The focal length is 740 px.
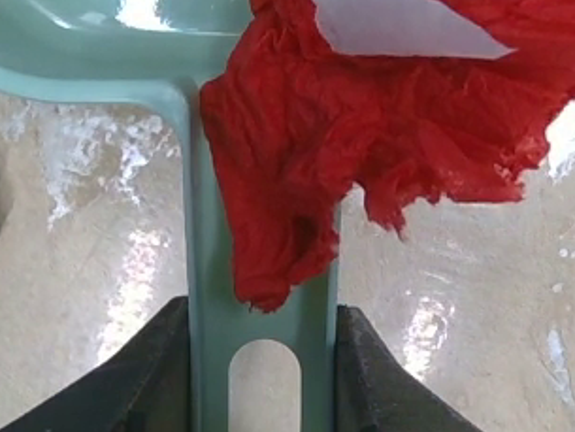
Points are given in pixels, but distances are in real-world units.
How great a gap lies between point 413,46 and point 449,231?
4.69 inches

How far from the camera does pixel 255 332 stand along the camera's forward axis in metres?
0.131

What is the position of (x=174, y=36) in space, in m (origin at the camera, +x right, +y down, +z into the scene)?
(-0.025, -0.039, 0.160)

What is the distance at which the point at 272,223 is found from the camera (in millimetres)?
118

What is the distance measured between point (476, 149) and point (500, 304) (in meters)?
0.124

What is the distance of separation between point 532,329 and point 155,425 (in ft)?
0.484

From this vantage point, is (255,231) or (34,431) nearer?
(34,431)

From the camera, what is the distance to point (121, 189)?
206mm

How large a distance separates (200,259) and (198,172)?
15mm

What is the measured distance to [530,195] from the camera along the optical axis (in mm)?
206

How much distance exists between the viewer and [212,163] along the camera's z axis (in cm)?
12.1

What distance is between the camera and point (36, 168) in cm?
20.6

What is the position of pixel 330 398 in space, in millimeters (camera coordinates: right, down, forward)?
(8, 33, 132)

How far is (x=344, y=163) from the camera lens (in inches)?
4.01

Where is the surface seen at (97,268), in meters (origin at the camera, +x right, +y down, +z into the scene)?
(-0.054, 0.015, 0.210)

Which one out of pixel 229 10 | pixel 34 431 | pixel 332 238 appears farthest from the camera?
pixel 229 10

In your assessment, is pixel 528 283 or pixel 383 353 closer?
pixel 383 353

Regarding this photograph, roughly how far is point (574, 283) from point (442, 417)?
13.5 cm

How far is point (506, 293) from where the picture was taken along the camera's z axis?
0.688 feet

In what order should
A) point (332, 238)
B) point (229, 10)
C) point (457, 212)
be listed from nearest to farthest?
point (332, 238) < point (229, 10) < point (457, 212)

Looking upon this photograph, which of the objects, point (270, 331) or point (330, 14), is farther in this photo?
point (270, 331)

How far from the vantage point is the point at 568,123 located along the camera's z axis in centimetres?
20.2

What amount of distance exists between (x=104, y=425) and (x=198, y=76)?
6.1 centimetres
